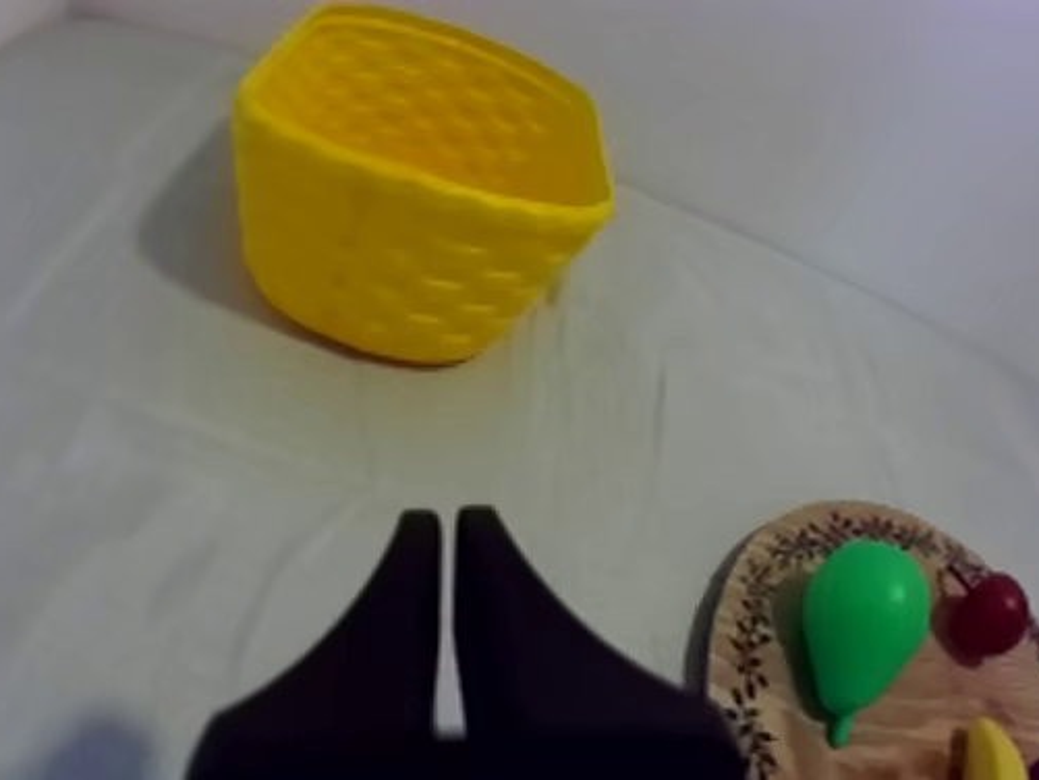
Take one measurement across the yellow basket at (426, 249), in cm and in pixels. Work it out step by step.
Physical size ≈ 17.7 cm
Opposite edges: (233, 110), (570, 260)
Size in pixels = sqrt((570 - 233)^2 + (260 - 110)^2) = 369 px
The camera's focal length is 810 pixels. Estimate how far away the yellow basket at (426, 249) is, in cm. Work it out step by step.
Distance = focal length * physical size / size in pixels = 810 * 17.7 / 369 = 38.9 cm
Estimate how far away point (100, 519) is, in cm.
31.1
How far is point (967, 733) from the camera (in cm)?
33.2
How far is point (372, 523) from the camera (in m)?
0.354
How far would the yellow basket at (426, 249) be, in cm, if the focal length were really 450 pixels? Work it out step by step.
Distance = focal length * physical size / size in pixels = 450 * 17.7 / 369 = 21.6 cm
